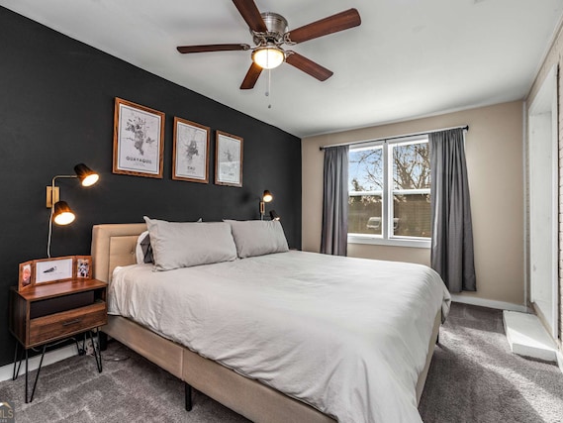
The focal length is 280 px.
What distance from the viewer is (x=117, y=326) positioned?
84.3 inches

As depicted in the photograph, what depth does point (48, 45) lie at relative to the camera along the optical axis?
2.09 metres

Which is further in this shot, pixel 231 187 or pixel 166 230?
pixel 231 187

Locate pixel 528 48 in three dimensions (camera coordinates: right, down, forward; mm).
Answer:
(2076, -1376, 2477)

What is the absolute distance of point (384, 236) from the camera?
14.6ft

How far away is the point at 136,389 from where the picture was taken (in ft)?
5.86

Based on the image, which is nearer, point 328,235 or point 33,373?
point 33,373

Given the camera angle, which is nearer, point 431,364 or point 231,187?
point 431,364

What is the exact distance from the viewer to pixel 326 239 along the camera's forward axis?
4.77 metres

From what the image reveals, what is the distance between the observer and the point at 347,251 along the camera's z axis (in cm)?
470

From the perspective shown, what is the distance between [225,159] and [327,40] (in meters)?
1.86

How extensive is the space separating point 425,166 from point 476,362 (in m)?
2.70

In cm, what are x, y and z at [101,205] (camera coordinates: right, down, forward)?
(-160, -5, 241)

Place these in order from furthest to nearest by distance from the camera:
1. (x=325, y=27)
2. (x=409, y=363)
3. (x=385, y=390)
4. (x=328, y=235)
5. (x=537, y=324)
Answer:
(x=328, y=235), (x=537, y=324), (x=325, y=27), (x=409, y=363), (x=385, y=390)

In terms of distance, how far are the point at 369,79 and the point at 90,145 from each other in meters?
2.77

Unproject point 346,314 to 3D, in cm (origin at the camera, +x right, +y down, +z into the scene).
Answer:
(30, 47, 131)

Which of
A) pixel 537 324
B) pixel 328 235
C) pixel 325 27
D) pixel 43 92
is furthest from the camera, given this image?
pixel 328 235

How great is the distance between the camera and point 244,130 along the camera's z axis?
156 inches

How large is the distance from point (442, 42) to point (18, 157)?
11.1 ft

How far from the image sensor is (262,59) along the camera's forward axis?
1954 millimetres

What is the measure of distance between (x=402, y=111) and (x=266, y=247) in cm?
263

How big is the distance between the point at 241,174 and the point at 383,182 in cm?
223

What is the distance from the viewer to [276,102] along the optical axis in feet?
11.7
